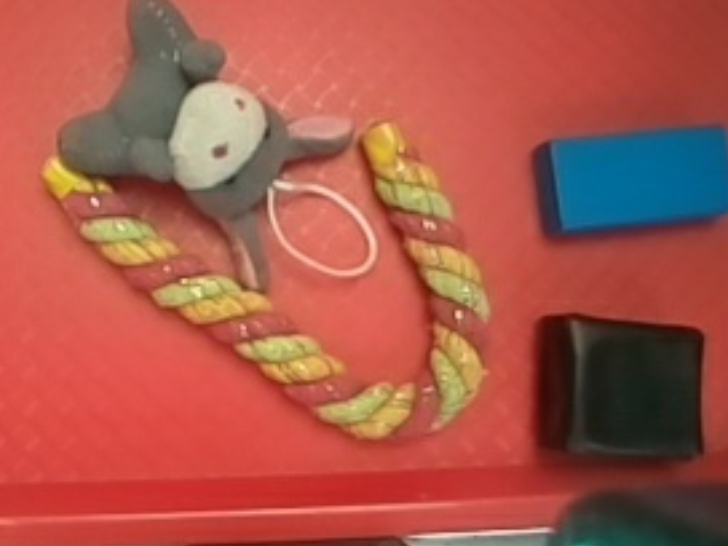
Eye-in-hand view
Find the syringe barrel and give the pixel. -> No syringe barrel in view
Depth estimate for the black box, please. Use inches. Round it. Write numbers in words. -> Twelve inches
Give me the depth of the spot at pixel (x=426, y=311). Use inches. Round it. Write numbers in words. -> Thirteen inches
